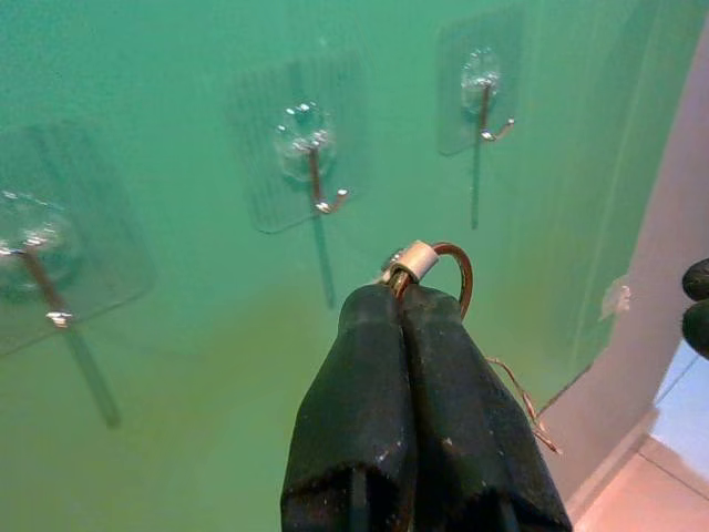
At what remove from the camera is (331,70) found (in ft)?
0.441

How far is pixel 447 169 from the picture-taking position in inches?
7.07

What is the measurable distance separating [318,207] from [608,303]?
314mm

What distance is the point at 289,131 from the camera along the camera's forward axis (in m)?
0.135

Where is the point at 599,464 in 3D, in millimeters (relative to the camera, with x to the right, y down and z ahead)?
(438, 355, 808)

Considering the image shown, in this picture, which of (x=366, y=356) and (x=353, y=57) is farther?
(x=353, y=57)

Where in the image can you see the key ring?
[443, 272]

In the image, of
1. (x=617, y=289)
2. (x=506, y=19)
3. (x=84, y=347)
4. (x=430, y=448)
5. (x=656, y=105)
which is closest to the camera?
(x=430, y=448)

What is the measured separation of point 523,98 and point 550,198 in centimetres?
6.4

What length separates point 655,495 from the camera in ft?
2.834

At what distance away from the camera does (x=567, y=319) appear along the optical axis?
1.050 feet

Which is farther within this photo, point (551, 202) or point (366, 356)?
point (551, 202)

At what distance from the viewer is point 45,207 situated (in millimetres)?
106

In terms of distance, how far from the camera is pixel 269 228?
0.143 meters

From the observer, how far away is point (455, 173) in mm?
184

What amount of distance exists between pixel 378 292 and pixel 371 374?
0.116 feet

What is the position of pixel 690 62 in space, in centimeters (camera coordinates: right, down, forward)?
(20.0, -12.4, 26.8)

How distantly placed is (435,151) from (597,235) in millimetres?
173
